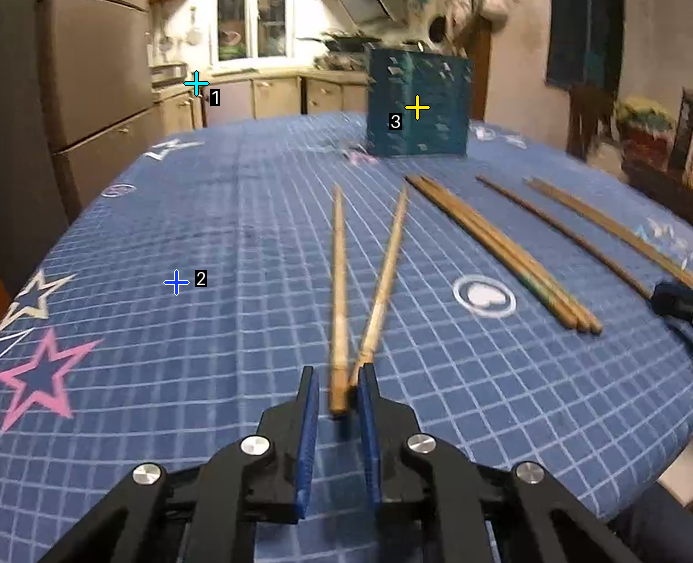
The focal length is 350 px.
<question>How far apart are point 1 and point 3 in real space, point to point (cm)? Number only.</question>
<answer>247.4</answer>
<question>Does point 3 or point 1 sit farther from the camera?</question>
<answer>point 1</answer>
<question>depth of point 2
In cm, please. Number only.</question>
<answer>19.2</answer>
